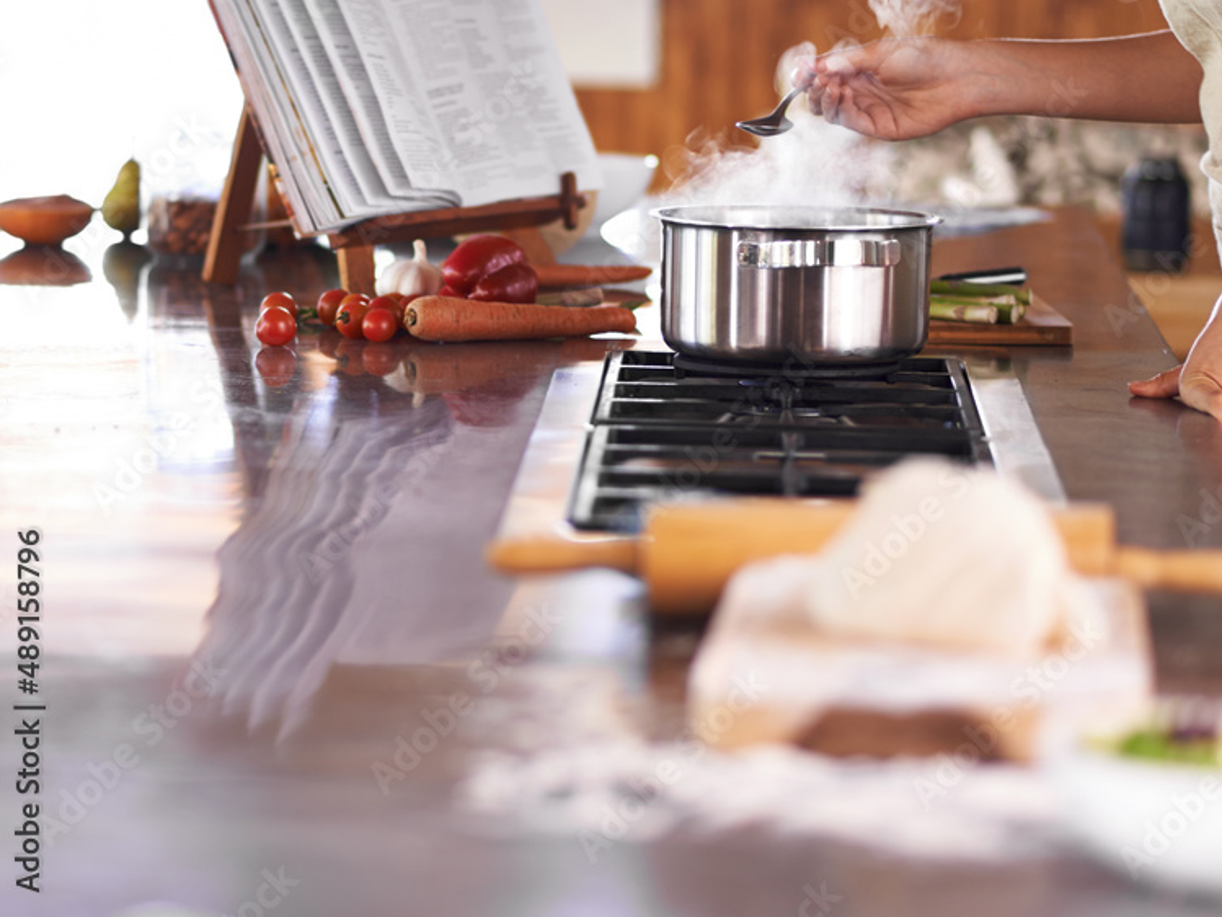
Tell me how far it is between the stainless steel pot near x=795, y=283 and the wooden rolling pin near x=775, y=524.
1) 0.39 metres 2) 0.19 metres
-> 1) 0.39 metres
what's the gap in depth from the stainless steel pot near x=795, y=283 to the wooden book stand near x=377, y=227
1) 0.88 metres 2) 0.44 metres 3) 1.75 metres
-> 2) 0.44 metres
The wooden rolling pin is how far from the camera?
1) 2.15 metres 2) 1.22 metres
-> 2) 1.22 metres
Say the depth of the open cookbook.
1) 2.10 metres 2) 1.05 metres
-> 1) 2.10 metres
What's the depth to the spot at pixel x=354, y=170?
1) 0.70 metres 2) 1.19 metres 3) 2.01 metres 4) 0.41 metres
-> 3) 2.01 metres
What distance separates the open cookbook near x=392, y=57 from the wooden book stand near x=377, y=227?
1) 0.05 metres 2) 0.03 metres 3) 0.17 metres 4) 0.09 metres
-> 3) 0.17 metres
